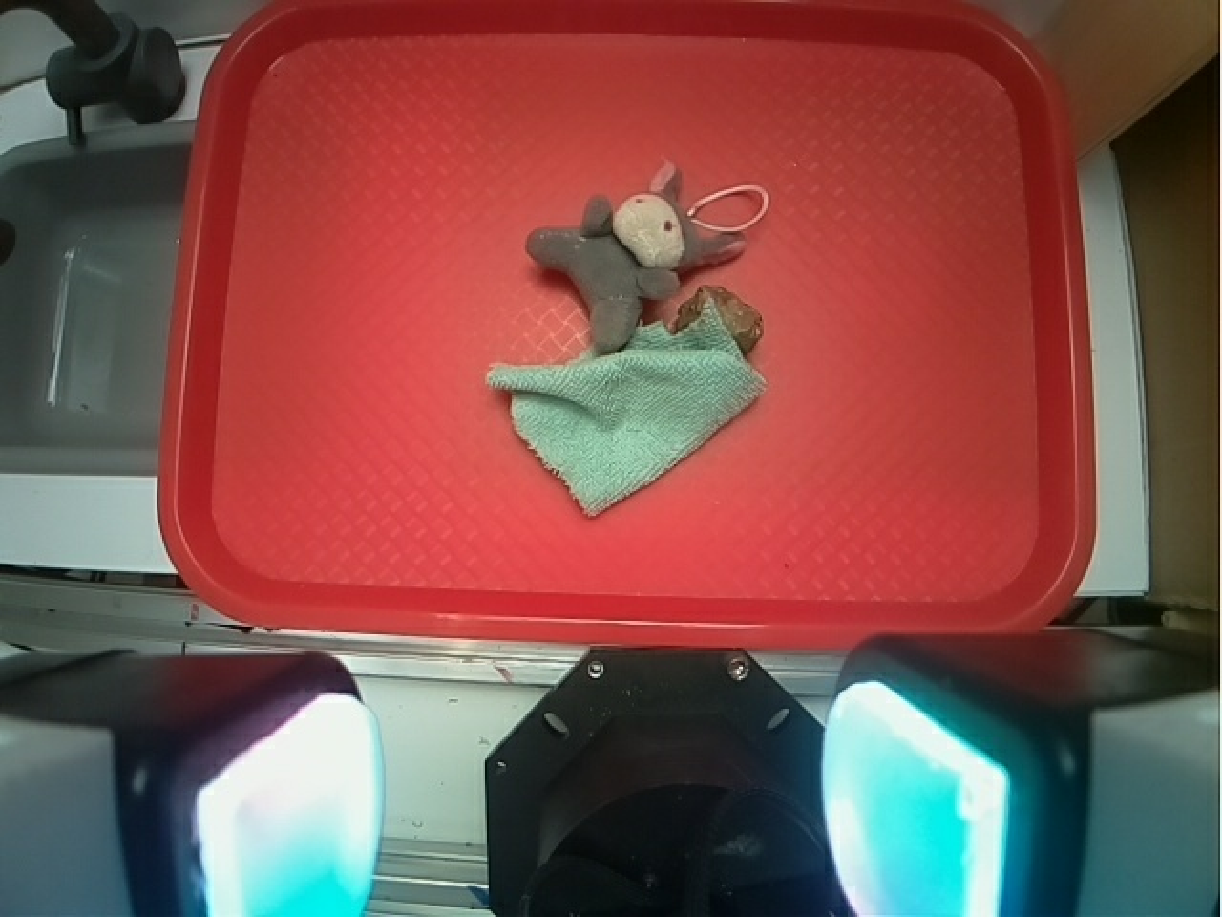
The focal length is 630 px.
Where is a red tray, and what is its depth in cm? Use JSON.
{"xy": [1068, 383], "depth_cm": 26.5}
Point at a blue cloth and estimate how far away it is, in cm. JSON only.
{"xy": [642, 409], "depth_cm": 26.9}
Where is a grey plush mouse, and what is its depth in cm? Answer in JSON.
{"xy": [615, 260], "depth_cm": 25.7}
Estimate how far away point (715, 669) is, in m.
0.26
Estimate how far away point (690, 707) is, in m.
0.25
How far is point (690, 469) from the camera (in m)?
0.28
